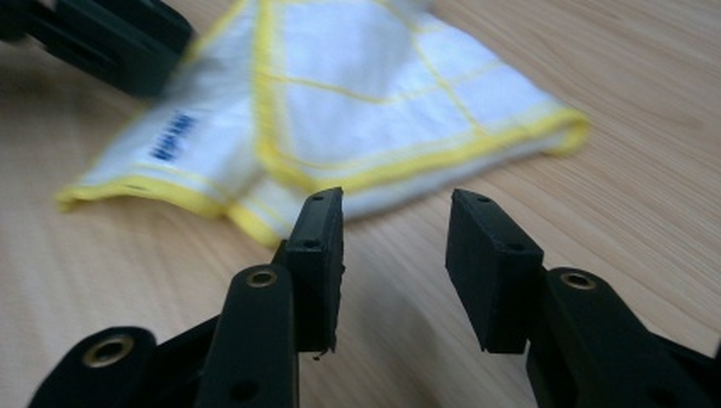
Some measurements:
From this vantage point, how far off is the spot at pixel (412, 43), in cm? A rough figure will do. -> ~19 centimeters
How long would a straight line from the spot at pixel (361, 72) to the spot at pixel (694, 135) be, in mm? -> ~162 millimeters
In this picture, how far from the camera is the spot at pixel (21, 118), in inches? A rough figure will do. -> ~7 inches
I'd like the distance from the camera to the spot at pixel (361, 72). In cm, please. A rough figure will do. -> ~17 centimeters
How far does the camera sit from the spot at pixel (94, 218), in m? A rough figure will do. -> ~0.14 meters
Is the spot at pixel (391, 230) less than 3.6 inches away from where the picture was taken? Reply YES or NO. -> NO
